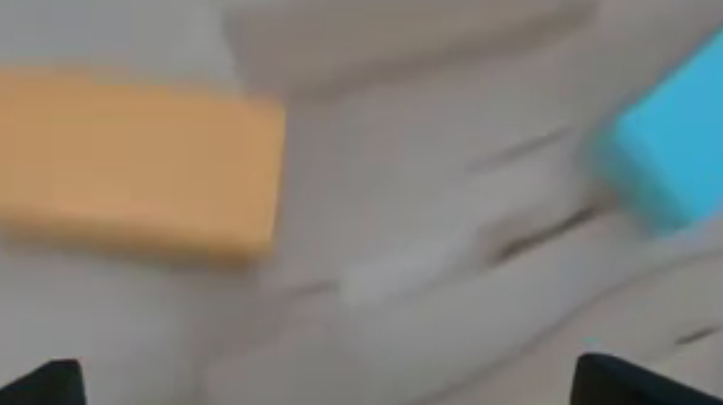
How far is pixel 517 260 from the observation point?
19.6 centimetres

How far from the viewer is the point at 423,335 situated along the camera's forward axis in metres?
0.19

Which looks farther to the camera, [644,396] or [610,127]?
[610,127]

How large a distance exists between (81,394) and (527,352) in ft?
0.39

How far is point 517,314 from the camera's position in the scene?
0.633ft

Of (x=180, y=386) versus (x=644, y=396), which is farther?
(x=180, y=386)

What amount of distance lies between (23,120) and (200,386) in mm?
70

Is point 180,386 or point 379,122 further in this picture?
point 379,122

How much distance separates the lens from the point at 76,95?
150 mm

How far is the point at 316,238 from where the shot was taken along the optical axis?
0.609 ft

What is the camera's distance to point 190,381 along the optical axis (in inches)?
6.79

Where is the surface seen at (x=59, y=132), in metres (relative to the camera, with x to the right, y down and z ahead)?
(-0.059, -0.014, 0.148)

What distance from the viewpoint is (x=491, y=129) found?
20.1 cm

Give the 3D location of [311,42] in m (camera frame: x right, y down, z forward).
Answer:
(-0.013, -0.039, 0.195)

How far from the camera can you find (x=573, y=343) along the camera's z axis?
0.19 meters

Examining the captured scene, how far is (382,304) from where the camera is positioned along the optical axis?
186mm

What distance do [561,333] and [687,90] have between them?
2.50 inches

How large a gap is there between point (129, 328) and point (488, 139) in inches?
3.85

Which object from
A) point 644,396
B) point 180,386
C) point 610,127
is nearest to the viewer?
point 644,396

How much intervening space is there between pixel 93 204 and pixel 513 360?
0.10m

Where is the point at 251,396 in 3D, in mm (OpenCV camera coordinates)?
(-25, 44, 175)

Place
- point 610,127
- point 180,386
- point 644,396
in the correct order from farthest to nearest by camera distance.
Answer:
1. point 610,127
2. point 180,386
3. point 644,396

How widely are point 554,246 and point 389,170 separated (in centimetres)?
4.4
